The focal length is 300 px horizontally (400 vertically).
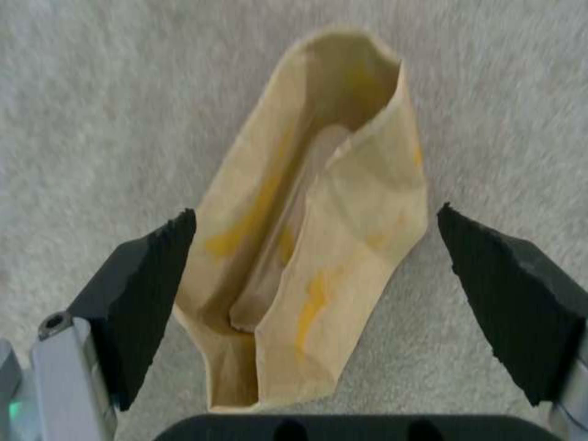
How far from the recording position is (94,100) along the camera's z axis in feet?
1.022

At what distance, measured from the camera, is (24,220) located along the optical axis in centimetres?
30.7

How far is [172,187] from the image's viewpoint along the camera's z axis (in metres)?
0.272

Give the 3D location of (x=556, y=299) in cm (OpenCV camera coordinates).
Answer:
(6.4, 1.4, 7.3)

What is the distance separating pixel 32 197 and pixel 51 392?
0.338 metres

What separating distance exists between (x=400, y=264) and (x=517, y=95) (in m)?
0.128

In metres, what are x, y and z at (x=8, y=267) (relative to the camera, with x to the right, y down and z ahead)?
(-0.291, 0.035, 0.301)

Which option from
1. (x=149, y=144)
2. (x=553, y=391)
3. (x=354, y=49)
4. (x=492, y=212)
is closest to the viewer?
(x=553, y=391)

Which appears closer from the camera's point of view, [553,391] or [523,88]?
[553,391]

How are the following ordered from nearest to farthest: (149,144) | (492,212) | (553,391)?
(553,391) < (492,212) < (149,144)

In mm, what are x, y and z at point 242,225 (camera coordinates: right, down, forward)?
(-33, 2, 185)

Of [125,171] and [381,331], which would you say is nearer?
[381,331]

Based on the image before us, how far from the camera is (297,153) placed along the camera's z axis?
0.657 ft

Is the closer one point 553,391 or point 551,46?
point 553,391

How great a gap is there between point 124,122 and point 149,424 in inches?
8.41

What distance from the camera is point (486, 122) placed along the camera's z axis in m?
0.221

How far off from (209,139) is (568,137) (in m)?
0.277

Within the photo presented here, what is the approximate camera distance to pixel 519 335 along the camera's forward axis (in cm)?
8.4

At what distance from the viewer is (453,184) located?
0.719 feet

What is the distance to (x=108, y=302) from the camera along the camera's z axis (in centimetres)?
7.5

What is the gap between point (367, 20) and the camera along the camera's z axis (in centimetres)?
25.6

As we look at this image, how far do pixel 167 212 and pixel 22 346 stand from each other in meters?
0.173
